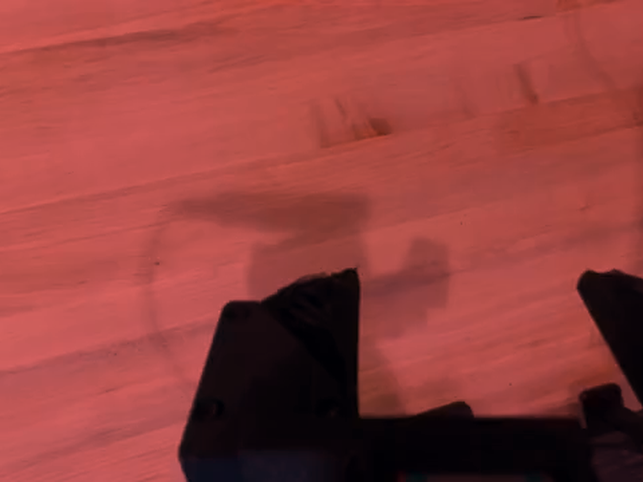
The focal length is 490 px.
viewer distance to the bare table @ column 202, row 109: 48 centimeters
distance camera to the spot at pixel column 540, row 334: 51 centimeters
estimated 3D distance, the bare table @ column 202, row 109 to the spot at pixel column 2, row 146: 18 centimeters
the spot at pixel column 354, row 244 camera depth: 49 centimeters
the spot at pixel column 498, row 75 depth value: 50 centimeters
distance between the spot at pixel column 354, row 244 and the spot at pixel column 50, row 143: 29 centimeters
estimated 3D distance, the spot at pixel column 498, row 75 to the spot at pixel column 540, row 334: 28 centimeters
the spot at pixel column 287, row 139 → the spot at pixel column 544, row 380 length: 37 centimeters
